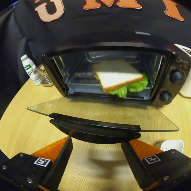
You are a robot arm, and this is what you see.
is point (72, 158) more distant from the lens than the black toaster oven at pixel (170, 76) yes
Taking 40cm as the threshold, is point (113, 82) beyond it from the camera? no
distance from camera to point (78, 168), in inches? Point (78, 168) sits about 6.8in away.
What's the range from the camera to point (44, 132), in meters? Its depth is about 0.256m.
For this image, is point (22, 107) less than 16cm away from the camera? no
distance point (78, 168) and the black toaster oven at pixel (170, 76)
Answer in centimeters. 31.3cm or so.
